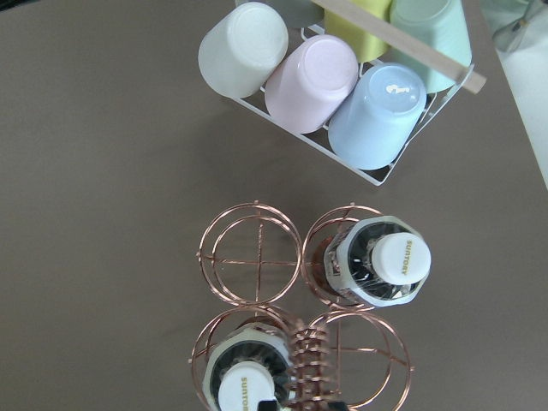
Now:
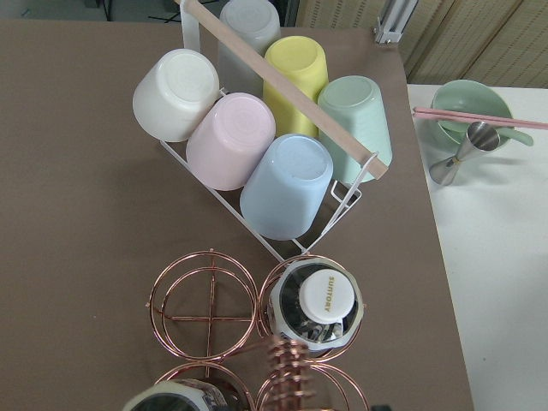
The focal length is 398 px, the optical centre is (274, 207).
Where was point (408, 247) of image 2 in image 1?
[494, 135]
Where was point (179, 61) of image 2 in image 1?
[247, 18]
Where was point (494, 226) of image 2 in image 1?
out of view
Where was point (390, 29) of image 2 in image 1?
out of view
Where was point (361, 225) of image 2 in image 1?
[443, 125]
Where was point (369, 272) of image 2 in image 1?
[460, 169]
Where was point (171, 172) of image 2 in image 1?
[246, 124]
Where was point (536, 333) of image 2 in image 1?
out of view
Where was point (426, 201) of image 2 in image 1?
[504, 82]
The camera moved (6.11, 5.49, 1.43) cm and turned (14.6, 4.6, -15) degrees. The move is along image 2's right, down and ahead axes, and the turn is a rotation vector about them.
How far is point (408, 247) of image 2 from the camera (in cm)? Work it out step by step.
Match in image 1: (494, 135)
Lens distortion: small
Corrected for the turn = (494, 135) rotated by (-14.6, -4.6, 15) degrees = (453, 290)
Disparity in x = 453 - 408 = 45 px
Pixels from centre = 453 - 274 = 179 px
Depth = (focal length * move right - pixels from centre * move ahead) / disparity = (398 * 6.11 - 179 * 1.43) / 45 = (2431.78 - 255.97) / 45 = 2175.81 / 45 = 48.4 cm
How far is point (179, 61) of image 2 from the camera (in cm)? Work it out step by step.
Match in image 1: (247, 18)
Lens distortion: small
Corrected for the turn = (247, 18) rotated by (-14.6, -4.6, 15) degrees = (252, 125)
Disparity in x = 252 - 179 = 73 px
Pixels from centre = 252 - 274 = -22 px
Depth = (focal length * move right - pixels from centre * move ahead) / disparity = (398 * 6.11 - (-22) * 1.43) / 73 = (2431.78 - (-31.46)) / 73 = 2463.24 / 73 = 33.7 cm
